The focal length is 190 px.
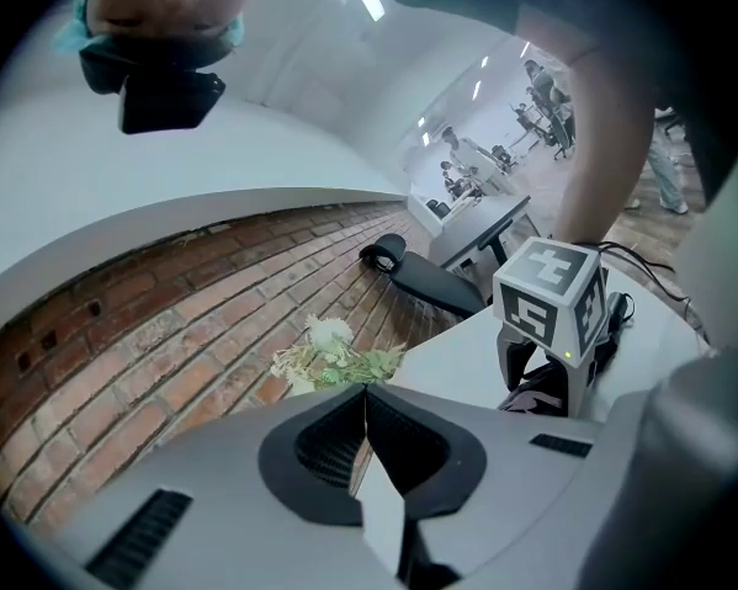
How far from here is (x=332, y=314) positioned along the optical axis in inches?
20.86

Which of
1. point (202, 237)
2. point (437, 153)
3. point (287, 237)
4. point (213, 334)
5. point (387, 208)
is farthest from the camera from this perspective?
point (437, 153)

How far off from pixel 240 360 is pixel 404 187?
2.861m

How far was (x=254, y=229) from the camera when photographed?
19.68 inches

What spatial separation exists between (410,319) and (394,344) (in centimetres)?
20.0

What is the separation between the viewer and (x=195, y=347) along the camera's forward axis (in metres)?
0.257

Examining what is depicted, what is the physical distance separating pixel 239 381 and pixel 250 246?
35.8 centimetres

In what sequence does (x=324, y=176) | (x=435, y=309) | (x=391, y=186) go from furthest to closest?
(x=391, y=186), (x=435, y=309), (x=324, y=176)

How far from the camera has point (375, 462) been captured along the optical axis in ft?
1.081

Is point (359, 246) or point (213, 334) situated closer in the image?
point (213, 334)

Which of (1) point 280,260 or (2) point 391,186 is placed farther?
(2) point 391,186

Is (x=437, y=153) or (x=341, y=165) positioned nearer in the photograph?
(x=341, y=165)

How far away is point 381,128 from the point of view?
7.107 feet

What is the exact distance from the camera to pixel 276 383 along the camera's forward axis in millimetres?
327

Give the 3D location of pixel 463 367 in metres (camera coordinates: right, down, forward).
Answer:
(0.221, 0.170, 0.394)

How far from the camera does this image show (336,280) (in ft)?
2.070

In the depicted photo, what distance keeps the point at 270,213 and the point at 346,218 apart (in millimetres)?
477

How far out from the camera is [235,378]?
0.923 ft

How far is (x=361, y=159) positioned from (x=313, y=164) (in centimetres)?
149.8

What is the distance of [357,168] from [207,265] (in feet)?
4.978

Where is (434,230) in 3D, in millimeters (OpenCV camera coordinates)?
(964, -942, 2582)

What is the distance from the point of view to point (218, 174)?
0.336 m

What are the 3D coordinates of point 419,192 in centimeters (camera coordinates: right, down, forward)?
(110.1, -220.7, 365.2)
